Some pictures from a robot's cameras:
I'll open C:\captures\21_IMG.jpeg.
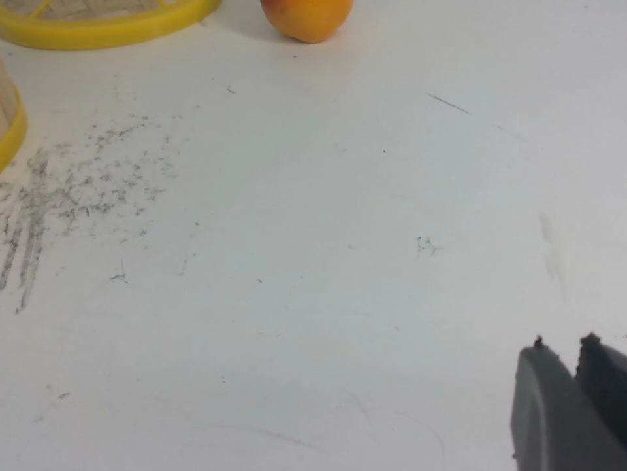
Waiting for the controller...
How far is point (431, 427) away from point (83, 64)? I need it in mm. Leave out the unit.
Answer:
413
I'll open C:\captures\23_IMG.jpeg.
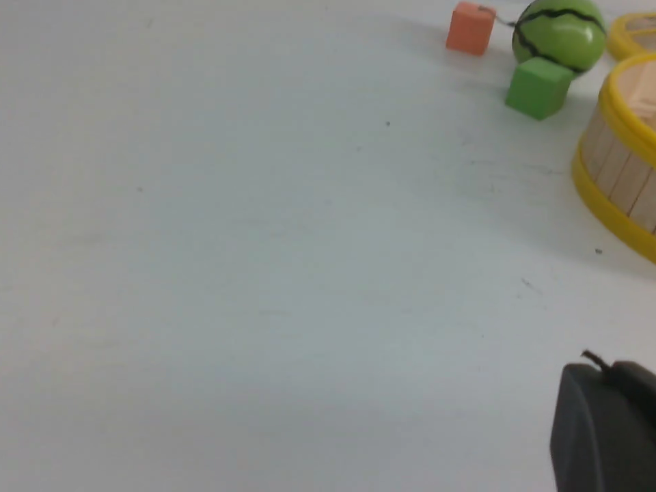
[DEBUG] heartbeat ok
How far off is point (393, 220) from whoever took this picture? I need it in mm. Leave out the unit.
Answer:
355
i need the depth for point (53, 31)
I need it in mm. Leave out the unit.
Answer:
508
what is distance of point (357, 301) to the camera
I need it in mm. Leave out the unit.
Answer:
299
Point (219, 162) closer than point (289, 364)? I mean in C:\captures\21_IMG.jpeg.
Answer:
Nope.
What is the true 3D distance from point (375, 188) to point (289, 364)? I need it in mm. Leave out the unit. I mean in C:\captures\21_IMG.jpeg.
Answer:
126
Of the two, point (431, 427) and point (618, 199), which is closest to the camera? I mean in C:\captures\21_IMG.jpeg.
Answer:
point (431, 427)
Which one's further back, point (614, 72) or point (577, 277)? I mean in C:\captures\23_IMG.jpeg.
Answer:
point (614, 72)
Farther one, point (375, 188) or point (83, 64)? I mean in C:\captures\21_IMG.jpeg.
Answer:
point (83, 64)
